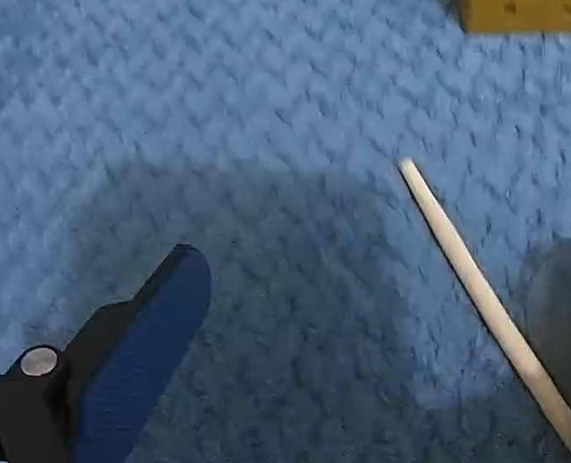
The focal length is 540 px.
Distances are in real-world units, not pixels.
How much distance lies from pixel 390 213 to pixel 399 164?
0.02 m

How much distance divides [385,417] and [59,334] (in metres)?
0.10

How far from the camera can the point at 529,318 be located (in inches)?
5.25

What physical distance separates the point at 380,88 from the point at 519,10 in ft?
0.19

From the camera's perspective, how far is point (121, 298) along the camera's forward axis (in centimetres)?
15.8

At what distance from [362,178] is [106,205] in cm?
8.4

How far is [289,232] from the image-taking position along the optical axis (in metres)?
0.16

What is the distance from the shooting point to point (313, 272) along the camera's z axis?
151mm

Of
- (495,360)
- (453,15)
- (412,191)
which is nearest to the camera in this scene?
(495,360)

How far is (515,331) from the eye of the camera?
132 mm

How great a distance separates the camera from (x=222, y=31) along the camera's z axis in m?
0.20

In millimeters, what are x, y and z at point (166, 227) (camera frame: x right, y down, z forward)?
(-37, 0, 165)

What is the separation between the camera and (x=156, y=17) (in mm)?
208

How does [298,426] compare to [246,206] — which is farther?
[246,206]

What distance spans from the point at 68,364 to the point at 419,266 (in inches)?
3.82

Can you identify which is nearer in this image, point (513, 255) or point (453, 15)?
point (513, 255)

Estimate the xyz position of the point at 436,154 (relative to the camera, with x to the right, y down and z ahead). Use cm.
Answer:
(4.6, -2.3, 16.0)

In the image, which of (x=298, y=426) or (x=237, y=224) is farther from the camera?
(x=237, y=224)

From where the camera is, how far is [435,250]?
147 millimetres

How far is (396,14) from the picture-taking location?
18.8 cm

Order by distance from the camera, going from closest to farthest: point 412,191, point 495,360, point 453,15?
1. point 495,360
2. point 412,191
3. point 453,15

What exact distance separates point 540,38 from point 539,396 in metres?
0.13

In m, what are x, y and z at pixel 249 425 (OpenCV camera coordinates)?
(-0.012, 0.051, 0.136)
